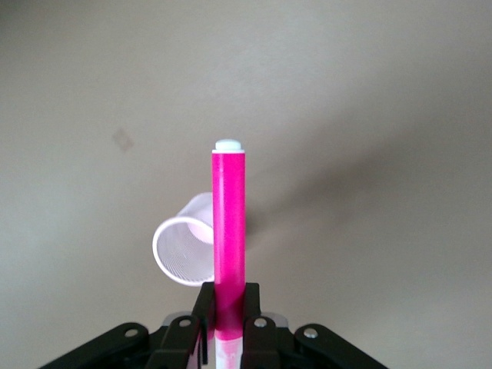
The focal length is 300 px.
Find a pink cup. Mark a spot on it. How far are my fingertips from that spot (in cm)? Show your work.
Where the fingertips would meet: at (229, 300), depth ~ 16.4 cm
Pink cup: at (182, 251), depth ~ 40.7 cm
Forward = object depth - fingertip depth = 40.7 - 16.4 = 24.3 cm
Right of the fingertips ~ -8.0 cm
Down from the fingertips ~ 2.5 cm
Straight-line distance = sqrt(forward**2 + right**2 + down**2) = sqrt(24.3**2 + (-8.0)**2 + 2.5**2) = 25.7 cm
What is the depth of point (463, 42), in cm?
31.8
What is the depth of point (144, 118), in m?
0.404
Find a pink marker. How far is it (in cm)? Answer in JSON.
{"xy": [229, 223], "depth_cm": 13.3}
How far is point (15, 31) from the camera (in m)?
0.396
